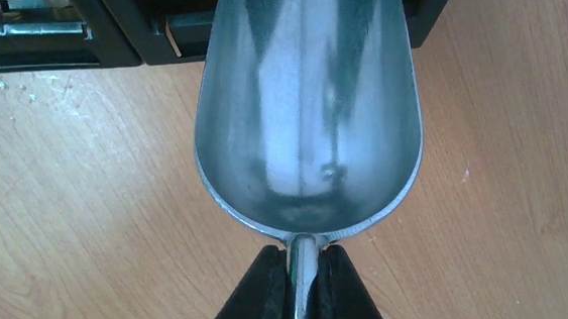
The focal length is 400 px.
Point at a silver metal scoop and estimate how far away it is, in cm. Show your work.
Pixel: (310, 132)
Opposite edges: (197, 161), (419, 161)
Apparent span = 419 - 197 = 222 px
Real span: about 5.4 cm
Distance from the camera = focal length * real span / apparent span = 400 * 5.4 / 222 = 9.7 cm
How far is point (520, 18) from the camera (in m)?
0.20
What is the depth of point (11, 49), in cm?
15.5
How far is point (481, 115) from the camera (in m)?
0.22
